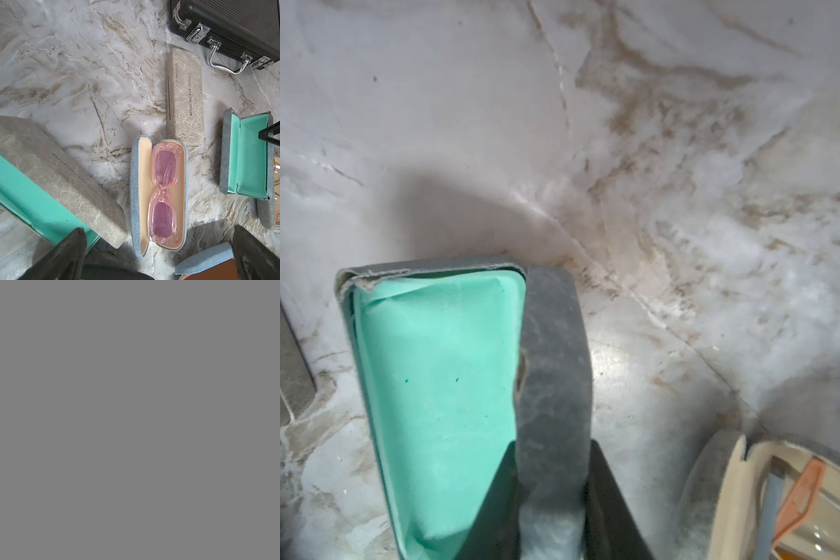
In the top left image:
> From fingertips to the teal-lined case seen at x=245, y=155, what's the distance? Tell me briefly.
About 30.7 centimeters.
